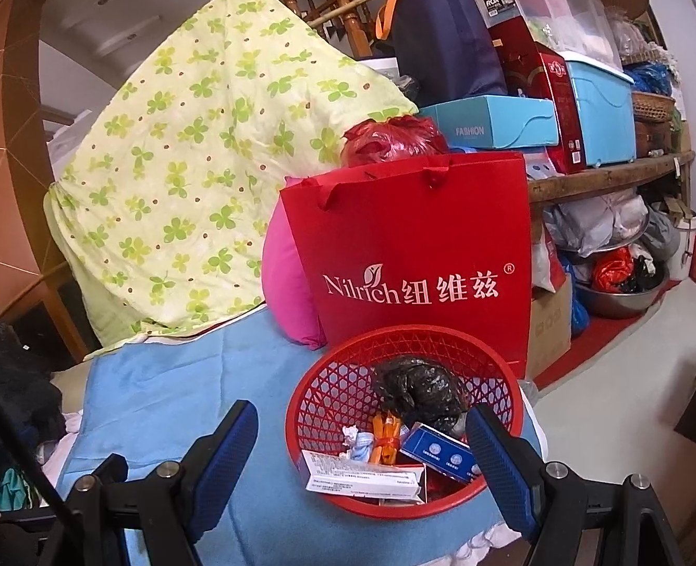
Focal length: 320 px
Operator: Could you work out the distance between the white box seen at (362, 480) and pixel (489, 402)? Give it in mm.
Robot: 188
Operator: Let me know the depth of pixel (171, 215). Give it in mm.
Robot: 1109
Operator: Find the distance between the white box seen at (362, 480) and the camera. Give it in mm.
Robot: 232
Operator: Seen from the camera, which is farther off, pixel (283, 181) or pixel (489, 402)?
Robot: pixel (283, 181)
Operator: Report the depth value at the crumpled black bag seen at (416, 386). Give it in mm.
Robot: 322
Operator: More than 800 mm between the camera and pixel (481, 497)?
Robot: No.
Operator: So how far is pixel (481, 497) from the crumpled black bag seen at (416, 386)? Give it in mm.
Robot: 185
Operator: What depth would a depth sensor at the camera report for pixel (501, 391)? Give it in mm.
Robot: 305
